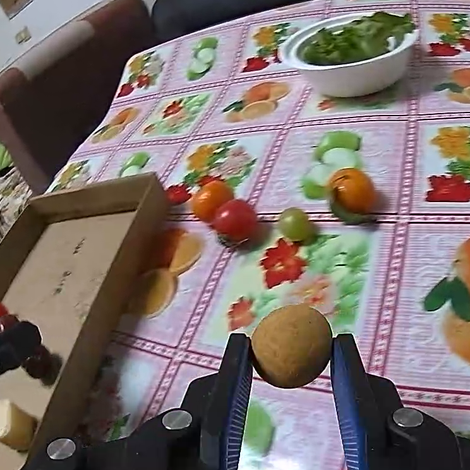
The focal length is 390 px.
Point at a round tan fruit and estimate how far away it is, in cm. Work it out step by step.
Location: (291, 345)
Opposite edges: (288, 305), (296, 387)
Span in the image = sqrt((296 - 288)^2 + (387 - 305)^2) = 82 px
Actual span: about 2.6 cm
Distance from the camera = focal length * actual span / span in the image = 390 * 2.6 / 82 = 12.4 cm
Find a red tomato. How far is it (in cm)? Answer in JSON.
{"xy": [235, 220], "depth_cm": 27.1}
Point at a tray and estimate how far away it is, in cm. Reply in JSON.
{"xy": [76, 266], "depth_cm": 32.6}
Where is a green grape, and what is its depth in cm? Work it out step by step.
Location: (294, 223)
Opposite edges: (282, 212), (310, 239)
Span in the image = sqrt((310 - 282)^2 + (239 - 212)^2) = 39 px
Actual span: about 2.6 cm
Distance from the camera = focal length * actual span / span in the image = 390 * 2.6 / 39 = 26.0 cm
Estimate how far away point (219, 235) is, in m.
0.276
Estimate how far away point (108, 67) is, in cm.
145.9
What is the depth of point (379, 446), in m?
0.069
